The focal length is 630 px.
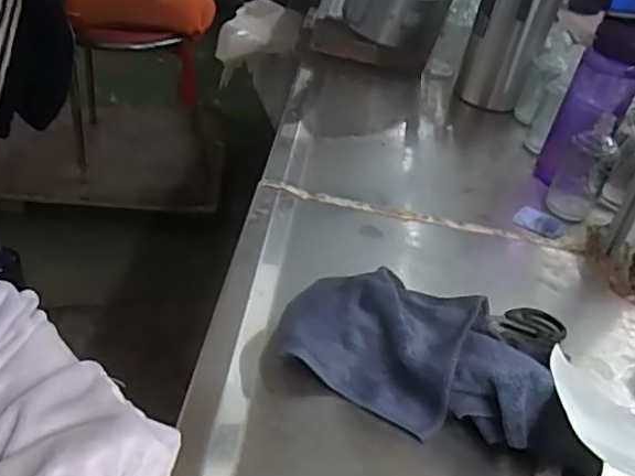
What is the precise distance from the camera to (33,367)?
30.2 centimetres

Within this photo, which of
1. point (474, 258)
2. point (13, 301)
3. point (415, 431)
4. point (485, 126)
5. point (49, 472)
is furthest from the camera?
point (485, 126)

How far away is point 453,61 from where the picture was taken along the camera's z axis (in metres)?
1.05

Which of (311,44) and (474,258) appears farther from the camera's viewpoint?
(311,44)

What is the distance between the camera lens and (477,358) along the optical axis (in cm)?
44.6

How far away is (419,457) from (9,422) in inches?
10.86

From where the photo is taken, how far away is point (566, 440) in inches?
17.35

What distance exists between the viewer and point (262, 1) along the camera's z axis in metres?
2.23

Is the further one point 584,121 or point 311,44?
point 311,44

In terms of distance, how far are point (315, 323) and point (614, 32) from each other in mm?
498

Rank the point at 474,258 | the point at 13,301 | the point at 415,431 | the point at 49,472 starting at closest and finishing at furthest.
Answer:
the point at 49,472, the point at 13,301, the point at 415,431, the point at 474,258

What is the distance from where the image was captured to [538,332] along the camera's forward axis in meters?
0.56

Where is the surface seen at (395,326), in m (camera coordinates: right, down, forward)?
(0.058, 0.066, 0.476)

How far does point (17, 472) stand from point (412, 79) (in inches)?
33.22

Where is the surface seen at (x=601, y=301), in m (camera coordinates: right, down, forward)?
(0.288, 0.064, 0.645)

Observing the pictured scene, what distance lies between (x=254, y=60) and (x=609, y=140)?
152.4 centimetres

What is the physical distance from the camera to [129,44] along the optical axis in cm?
151.6

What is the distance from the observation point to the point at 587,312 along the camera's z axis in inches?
25.11

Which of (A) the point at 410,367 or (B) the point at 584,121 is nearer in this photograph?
(A) the point at 410,367

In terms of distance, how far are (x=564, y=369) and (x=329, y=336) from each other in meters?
0.18

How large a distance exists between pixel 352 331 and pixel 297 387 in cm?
6.0

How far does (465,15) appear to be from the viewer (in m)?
1.02

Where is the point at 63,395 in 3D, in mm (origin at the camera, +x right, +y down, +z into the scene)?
(-119, 73, 295)
